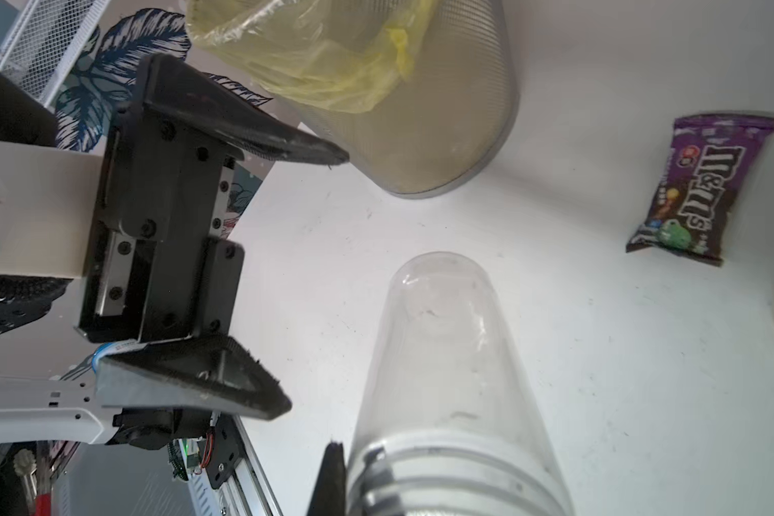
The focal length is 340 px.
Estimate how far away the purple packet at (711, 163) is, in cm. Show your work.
Physical size ~ 12.2 cm
Edge pixels: (676, 255), (732, 111)
Size in pixels = sqrt((732 - 676)**2 + (255 - 111)**2) = 155 px
Depth = focal length * physical size / size in pixels = 340 * 12.2 / 155 = 26.8 cm
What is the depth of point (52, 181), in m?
0.135
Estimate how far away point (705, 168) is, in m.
0.273
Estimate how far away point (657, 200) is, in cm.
29.6
